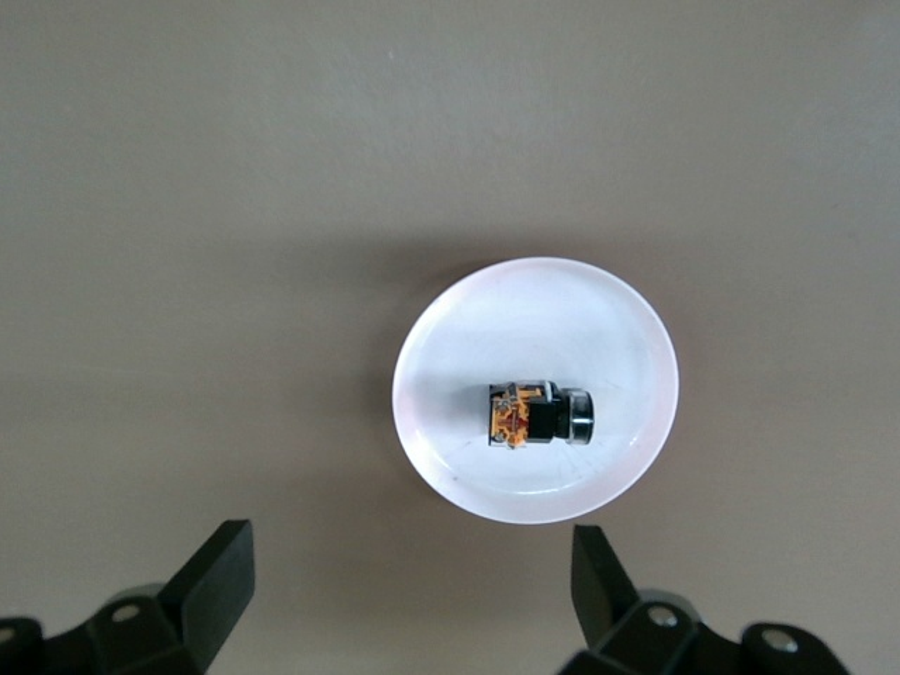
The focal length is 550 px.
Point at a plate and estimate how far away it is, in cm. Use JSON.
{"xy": [557, 319], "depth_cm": 34.8}
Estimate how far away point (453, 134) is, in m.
0.32
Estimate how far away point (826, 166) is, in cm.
32.8
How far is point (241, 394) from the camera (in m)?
0.36
